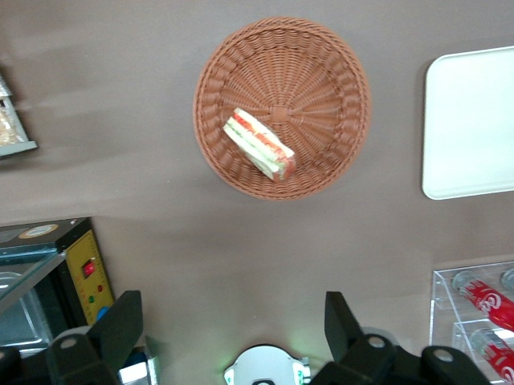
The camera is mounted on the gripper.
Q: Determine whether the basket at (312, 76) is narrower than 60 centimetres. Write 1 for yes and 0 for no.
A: 1
